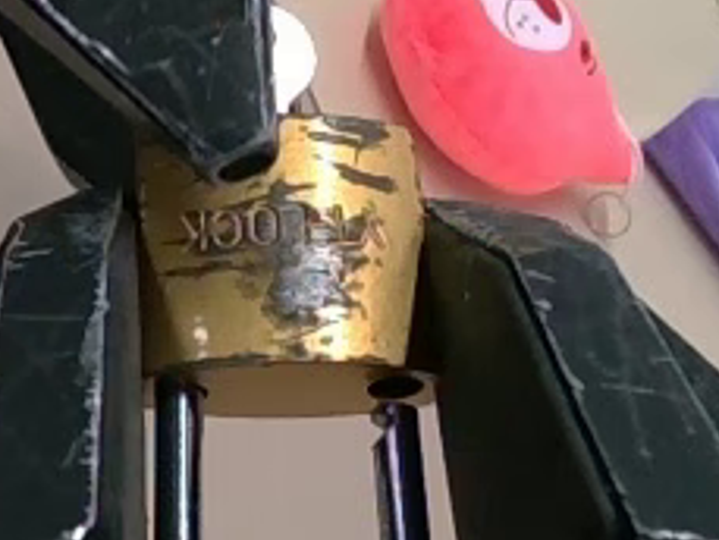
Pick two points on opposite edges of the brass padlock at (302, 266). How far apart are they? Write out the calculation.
True size ≈ 2.1 cm
Endpoints: (146, 272), (416, 263)
Size in pixels = √((416 − 146)² + (272 − 263)²) = 270 px
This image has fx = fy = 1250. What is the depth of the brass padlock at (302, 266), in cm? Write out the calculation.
Distance = focal length × true size / size in pixels = 1250 × 2.1 / 270 = 9.7 cm
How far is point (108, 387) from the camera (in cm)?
7.5
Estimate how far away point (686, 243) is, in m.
0.478
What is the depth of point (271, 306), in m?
0.094
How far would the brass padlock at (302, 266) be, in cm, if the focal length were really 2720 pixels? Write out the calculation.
Distance = focal length × true size / size in pixels = 2720 × 2.1 / 270 = 21.2 cm
